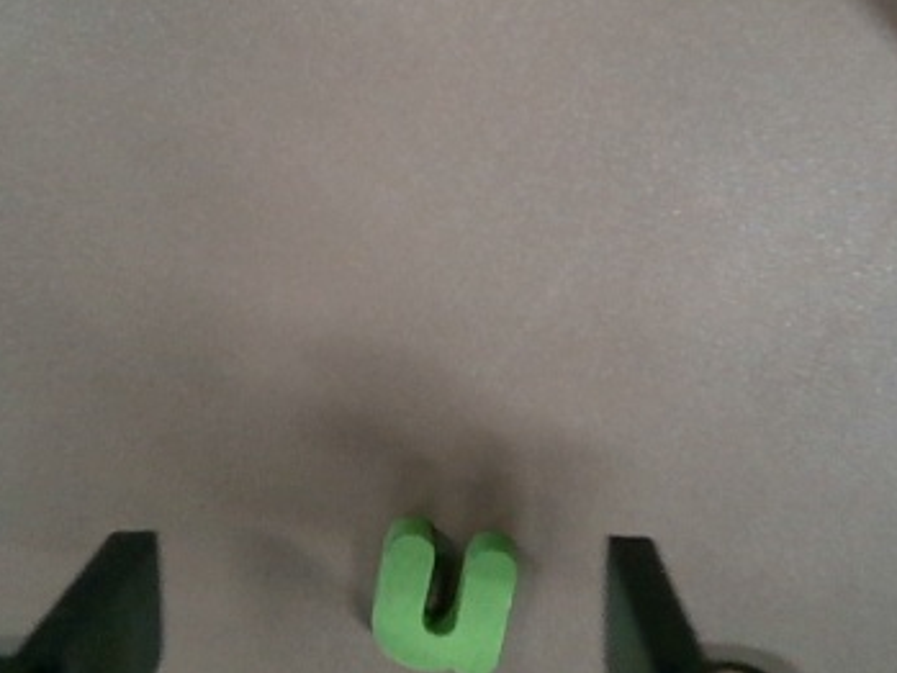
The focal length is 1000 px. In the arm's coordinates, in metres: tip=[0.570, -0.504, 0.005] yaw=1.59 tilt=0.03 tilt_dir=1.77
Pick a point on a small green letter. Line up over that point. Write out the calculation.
Small green letter: at (448, 594)
Where the gripper would land: (380, 610)
Offset right in the image ≈ 0.011 m
Offset up in the image ≈ -0.001 m
Image right, in the arm's axes = (cos(yaw), sin(yaw)) = (cos(1.59), sin(1.59)) = (-0.019, 1.000)
Image up, in the arm's axes = (-sin(yaw), cos(yaw)) = (-1.000, -0.019)
Move = offset right · image right + offset up · image up = 0.011 · (-0.019, 1.000) + (-0.001) · (-1.000, -0.019) = (0.001, 0.011) m
New position = tip + move = (0.570, -0.504) + (0.001, 0.011) = (0.571, -0.493) m
Length of the move = √(0.001² + 0.011²) = 0.011 m
Already lined up (within 0.02 m)? 0.011 < 0.02, so yes
